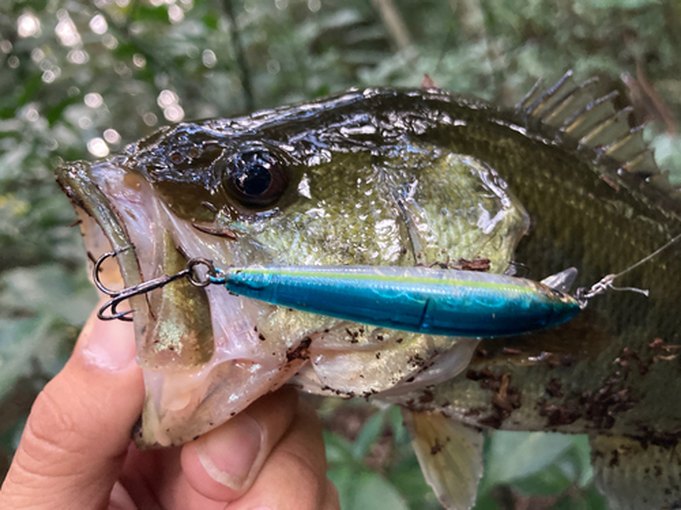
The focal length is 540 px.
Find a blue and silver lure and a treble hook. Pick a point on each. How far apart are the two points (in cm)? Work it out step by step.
Blue and silver lure: at (395, 295), depth ≈ 9.9 cm
Treble hook: at (147, 284), depth ≈ 10.6 cm
Gap in the image plane ≈ 4.7 cm
Depth gap = 10.6 − 9.9 = 0.7 cm
Distance = √(gap in the image plane² + depth gap²) = √(4.7² + 0.7²) = 4.8 cm
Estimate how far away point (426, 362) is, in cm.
12.8
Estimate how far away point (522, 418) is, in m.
0.152
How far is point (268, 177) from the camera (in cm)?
12.3
